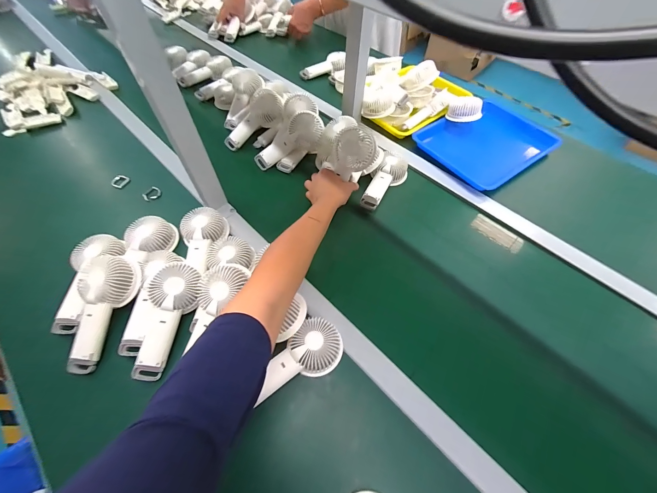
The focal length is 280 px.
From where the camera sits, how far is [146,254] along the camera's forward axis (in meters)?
0.510

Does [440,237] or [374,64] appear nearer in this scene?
[440,237]

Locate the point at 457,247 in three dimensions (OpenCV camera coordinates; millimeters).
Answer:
(288, 3, 621)

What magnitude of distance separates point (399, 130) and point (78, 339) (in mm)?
805

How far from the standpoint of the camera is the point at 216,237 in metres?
0.544

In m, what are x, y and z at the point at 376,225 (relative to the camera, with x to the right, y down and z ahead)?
(0.100, -0.043, 0.586)

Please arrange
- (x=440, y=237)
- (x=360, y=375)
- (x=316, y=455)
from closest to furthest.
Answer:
(x=316, y=455), (x=360, y=375), (x=440, y=237)

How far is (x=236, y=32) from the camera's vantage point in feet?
3.460

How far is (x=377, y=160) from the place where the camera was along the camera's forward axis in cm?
64.3

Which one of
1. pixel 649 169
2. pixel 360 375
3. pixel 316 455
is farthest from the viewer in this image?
pixel 649 169

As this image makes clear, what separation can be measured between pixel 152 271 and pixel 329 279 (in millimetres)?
314

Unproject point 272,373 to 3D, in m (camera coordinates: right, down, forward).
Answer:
(-0.083, 0.187, 0.409)

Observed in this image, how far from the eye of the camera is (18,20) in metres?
1.200

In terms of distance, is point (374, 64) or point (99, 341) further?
point (374, 64)

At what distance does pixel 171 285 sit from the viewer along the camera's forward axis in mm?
436

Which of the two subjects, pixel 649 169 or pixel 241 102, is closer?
pixel 241 102

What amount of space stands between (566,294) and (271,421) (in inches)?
22.54

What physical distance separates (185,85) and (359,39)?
1.956 feet

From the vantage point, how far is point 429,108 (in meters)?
0.752

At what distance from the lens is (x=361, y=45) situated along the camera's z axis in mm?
611

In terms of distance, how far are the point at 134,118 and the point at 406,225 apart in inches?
32.70

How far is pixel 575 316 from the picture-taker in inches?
21.19

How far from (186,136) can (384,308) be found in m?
0.468
